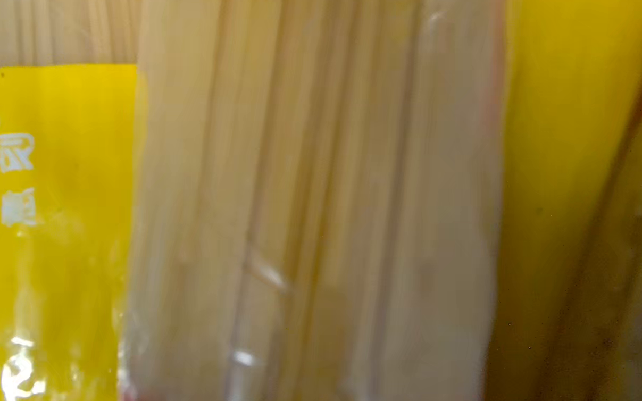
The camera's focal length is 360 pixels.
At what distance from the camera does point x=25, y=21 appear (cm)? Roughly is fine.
approx. 8 centimeters
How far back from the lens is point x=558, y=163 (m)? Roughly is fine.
approx. 0.09 meters
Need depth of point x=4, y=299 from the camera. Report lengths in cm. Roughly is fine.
approx. 8 centimeters
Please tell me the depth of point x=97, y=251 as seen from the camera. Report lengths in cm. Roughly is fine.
approx. 8 centimeters
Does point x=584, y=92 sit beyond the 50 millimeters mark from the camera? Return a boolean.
true
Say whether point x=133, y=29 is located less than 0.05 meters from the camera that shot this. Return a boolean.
false
